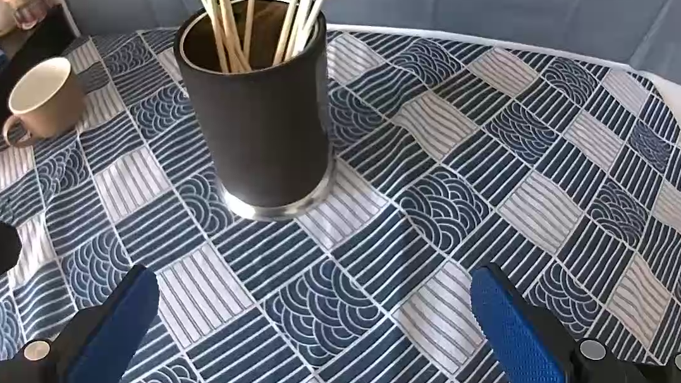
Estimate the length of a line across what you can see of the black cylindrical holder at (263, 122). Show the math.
Real span ~ 9.8 cm
Opposite edges: (201, 128), (327, 88)
Apparent span = sqrt((327 - 201)**2 + (128 - 88)**2) = 132 px
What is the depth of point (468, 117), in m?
0.413
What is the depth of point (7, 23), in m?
0.491
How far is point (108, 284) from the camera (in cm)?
31.4
